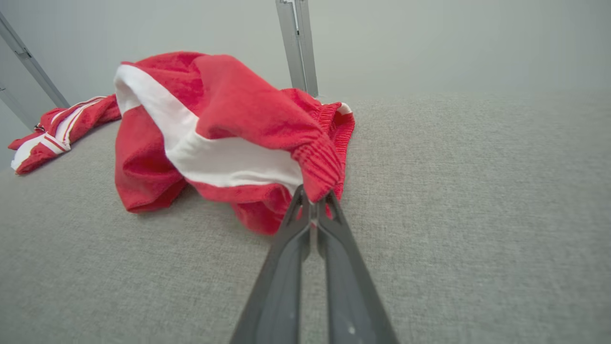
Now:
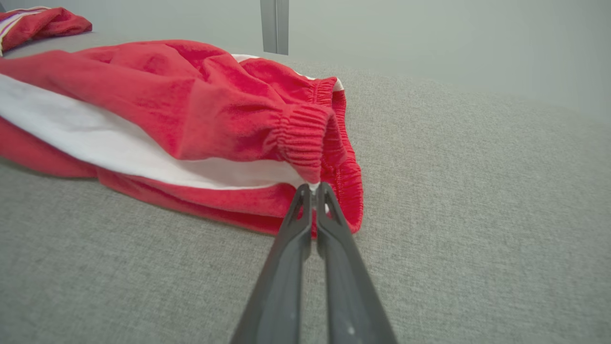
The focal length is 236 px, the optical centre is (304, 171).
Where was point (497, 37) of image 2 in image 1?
[541, 29]
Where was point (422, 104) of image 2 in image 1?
[499, 125]
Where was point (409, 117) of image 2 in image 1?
[492, 145]
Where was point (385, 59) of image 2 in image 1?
[419, 76]
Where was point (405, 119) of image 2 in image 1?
[489, 148]
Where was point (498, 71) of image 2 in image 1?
[549, 63]
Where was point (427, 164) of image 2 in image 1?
[541, 202]
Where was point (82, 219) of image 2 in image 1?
[175, 330]
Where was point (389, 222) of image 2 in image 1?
[528, 293]
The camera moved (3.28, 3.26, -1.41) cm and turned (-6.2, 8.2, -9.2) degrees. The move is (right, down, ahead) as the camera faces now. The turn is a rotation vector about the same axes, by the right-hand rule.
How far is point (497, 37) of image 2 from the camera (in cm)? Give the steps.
Same point in image 1: (541, 29)
Lens distortion: too large to triangulate
Depth ≈ 50.6 cm
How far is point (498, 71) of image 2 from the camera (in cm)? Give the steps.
Same point in image 1: (549, 63)
Lens distortion: too large to triangulate
Depth ≈ 55.1 cm
